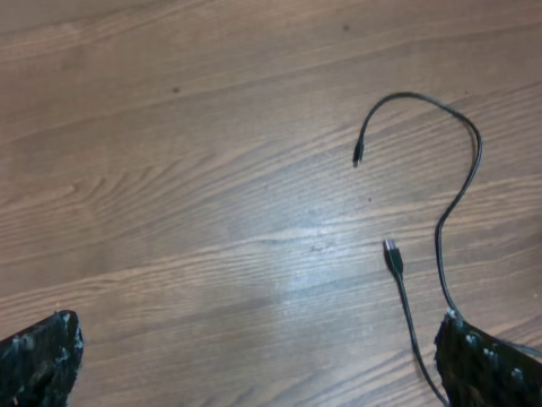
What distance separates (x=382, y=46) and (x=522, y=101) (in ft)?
0.656

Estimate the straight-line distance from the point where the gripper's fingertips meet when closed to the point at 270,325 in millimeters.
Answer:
345

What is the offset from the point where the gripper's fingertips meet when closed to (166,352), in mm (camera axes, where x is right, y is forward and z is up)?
(-117, 322, -136)

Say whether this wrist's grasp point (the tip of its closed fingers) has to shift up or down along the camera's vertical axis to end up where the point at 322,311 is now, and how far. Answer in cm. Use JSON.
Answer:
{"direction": "down", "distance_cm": 9.1}

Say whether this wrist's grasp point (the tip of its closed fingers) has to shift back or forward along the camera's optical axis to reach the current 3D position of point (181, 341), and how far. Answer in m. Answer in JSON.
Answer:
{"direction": "forward", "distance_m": 0.325}

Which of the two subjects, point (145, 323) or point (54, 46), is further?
point (54, 46)

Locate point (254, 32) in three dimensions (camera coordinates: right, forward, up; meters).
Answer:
(-0.024, 0.525, 0.245)

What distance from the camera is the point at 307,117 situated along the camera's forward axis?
1.608 feet

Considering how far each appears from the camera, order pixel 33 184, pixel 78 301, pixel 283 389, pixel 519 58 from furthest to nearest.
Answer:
1. pixel 519 58
2. pixel 33 184
3. pixel 78 301
4. pixel 283 389

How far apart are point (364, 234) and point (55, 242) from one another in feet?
1.251

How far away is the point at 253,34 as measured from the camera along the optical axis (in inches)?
20.63

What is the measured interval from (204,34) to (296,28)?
132 mm

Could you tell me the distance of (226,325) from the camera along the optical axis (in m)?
0.424

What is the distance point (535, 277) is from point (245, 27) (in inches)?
19.55

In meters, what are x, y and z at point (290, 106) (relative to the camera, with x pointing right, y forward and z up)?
(0.026, 0.494, 0.130)

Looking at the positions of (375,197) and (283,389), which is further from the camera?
(375,197)

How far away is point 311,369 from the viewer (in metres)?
0.411

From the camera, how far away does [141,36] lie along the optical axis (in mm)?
526

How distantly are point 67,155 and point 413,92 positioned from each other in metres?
0.472

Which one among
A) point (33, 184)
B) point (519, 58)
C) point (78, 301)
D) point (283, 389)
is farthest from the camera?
point (519, 58)

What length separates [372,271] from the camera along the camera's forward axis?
0.438 m

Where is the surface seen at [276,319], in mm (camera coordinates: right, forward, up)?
(6, 425, -134)

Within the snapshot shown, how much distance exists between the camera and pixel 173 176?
1.544 feet

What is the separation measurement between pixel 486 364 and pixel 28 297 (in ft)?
1.632

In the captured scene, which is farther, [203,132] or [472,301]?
[203,132]

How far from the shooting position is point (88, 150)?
0.482m

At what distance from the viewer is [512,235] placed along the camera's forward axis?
44.7 centimetres
